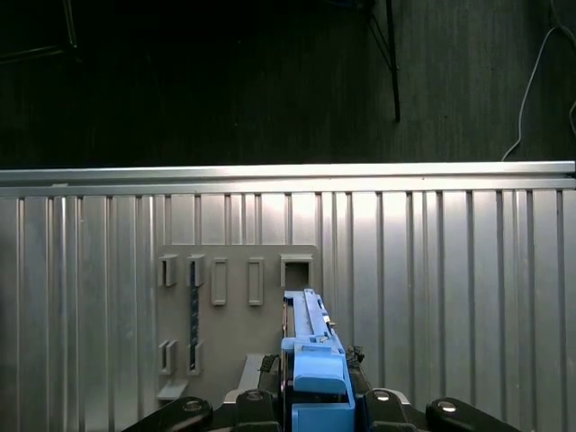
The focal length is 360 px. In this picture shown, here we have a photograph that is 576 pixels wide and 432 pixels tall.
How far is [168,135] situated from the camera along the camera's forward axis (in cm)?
127.6

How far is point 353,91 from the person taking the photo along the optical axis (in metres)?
1.260

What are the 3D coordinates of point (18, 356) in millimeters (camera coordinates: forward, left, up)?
(466, 357, -181)

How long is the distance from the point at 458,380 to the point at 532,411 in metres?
0.105

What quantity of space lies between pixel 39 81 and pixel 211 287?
4.311 ft

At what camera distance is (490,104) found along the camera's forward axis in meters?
1.251

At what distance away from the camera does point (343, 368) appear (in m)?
0.123

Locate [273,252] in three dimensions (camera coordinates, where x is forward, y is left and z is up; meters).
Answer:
(0.455, 0.019, -0.041)

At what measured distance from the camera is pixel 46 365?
46.6 centimetres

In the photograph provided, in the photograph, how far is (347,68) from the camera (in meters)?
1.263

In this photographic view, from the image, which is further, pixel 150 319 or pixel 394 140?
pixel 394 140

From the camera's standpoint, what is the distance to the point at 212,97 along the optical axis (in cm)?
127.4

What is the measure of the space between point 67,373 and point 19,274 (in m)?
0.146

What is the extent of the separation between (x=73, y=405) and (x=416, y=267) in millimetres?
486

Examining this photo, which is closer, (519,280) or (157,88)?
(519,280)

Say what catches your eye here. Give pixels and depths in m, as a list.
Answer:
- ribbed metal desk (450,269): 0.461 m
- disk (310,346): 0.135 m
- grey fixture plate (235,306): 0.453 m

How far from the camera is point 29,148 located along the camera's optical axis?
128.9cm
